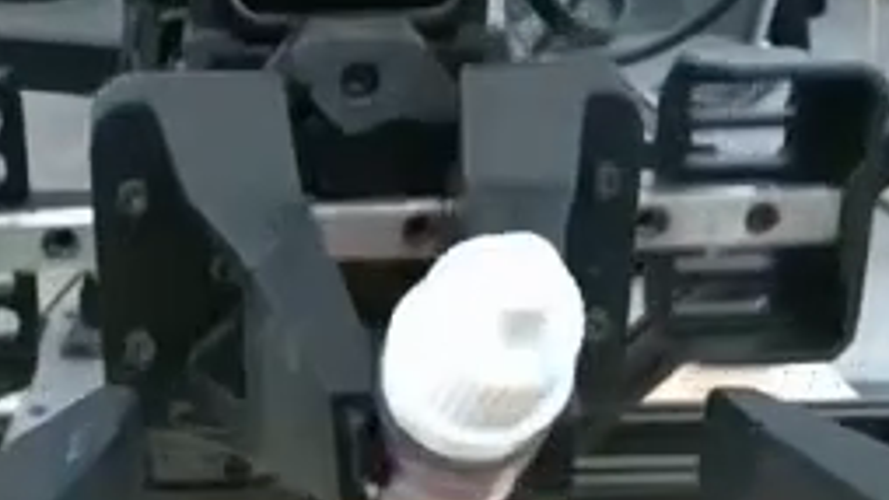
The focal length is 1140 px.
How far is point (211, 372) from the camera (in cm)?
17.6
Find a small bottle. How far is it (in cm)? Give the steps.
Position in the image: (491, 323)
Opposite edges: (382, 377), (571, 381)
Size in pixels = √((571 - 382)² + (381 - 377)²) = 189 px
True size ≈ 1.8 cm
Distance = focal length × true size / size in pixels = 1140 × 1.8 / 189 = 10.9 cm
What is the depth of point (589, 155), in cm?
17.7
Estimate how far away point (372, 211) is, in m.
0.19
